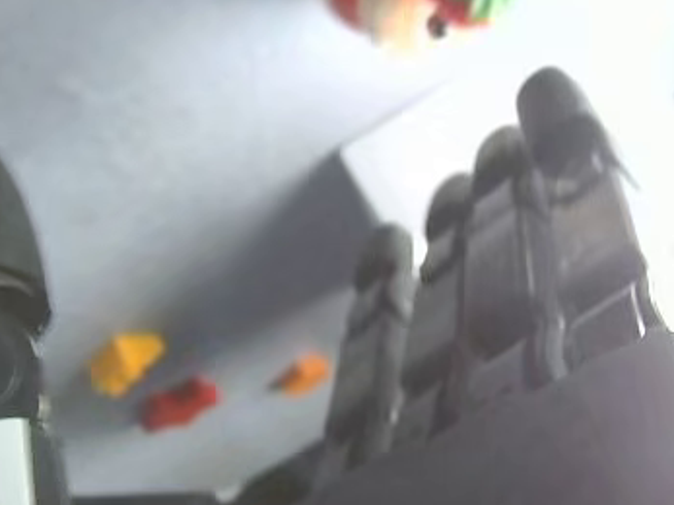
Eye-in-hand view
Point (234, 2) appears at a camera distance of 22.5 cm.
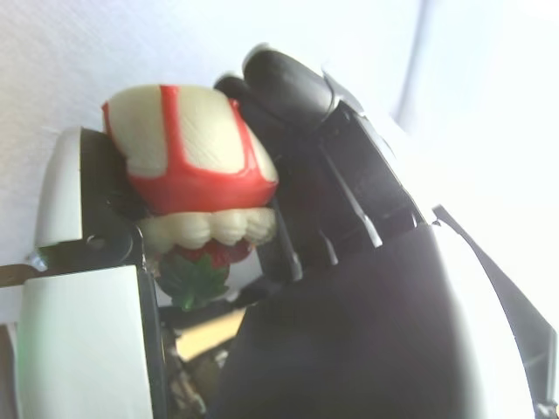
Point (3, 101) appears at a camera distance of 15.7 cm.
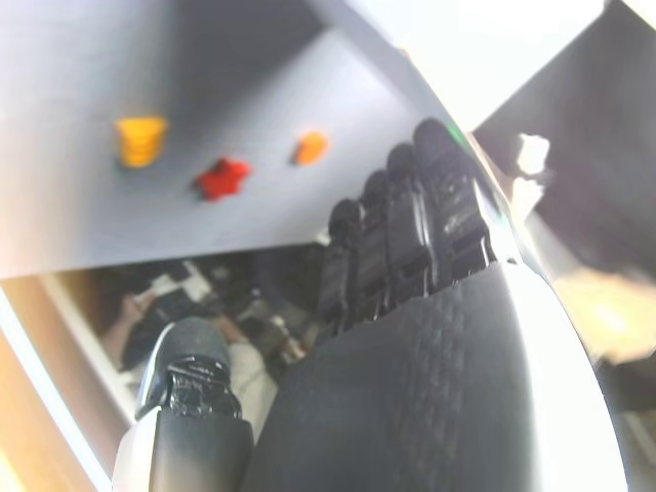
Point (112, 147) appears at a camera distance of 27.3 cm.
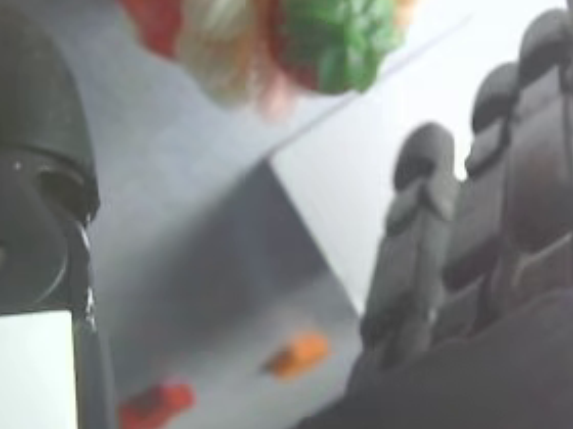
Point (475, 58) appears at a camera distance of 25.4 cm.
